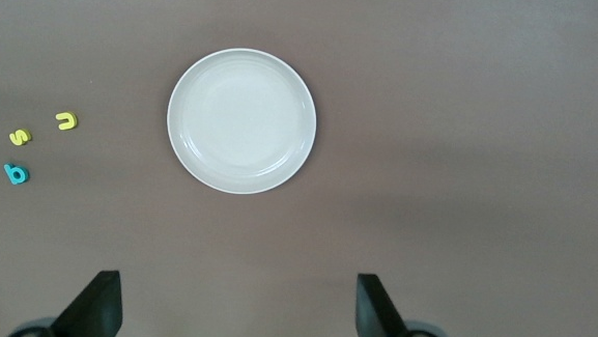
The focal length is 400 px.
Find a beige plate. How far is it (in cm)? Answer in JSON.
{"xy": [241, 121], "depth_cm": 55.3}
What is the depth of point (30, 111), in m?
0.566
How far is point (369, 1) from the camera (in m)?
0.517
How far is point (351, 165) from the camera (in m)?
0.570
